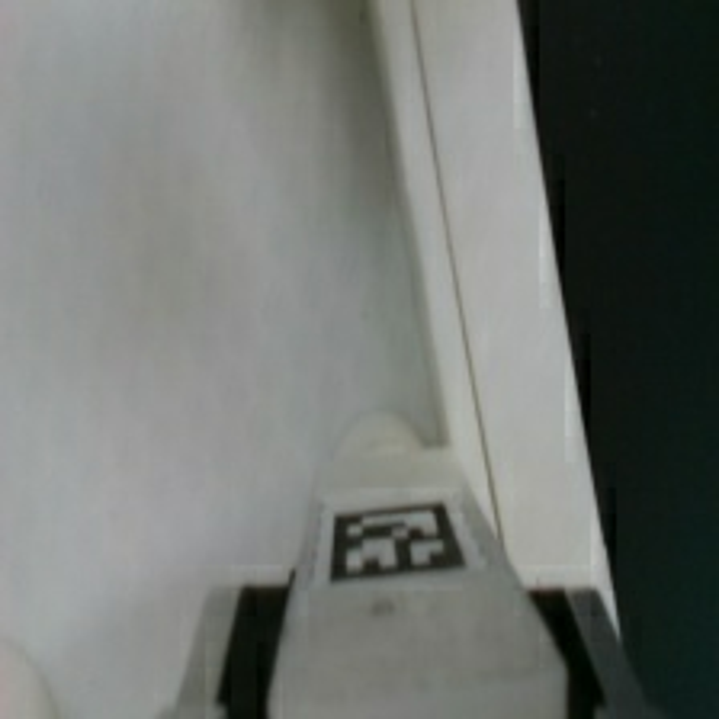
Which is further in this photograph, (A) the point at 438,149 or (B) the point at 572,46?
(B) the point at 572,46

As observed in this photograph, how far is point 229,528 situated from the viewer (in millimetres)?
148

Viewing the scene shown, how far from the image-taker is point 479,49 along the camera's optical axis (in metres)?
0.11

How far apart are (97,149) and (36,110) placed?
19 millimetres

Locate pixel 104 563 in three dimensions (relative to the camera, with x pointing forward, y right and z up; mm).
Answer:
(151, -77, -35)

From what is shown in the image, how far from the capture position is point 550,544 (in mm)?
115

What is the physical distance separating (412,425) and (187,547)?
68 mm

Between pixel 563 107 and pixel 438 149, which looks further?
pixel 563 107

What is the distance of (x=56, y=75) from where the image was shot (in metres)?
0.14

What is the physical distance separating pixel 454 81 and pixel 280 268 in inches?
2.23

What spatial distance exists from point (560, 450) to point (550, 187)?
4.3cm

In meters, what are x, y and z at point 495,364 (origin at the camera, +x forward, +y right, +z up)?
(0.113, 0.029, -0.001)

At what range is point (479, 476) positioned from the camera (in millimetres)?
116

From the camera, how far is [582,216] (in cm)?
13.4

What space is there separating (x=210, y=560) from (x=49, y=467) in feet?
0.17

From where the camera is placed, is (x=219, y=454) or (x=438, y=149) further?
(x=219, y=454)

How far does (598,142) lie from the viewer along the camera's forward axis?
13.2 cm

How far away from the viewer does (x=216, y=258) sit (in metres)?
0.14

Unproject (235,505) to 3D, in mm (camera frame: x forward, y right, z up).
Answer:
(148, -38, -25)

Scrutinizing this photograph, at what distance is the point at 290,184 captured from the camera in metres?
0.14
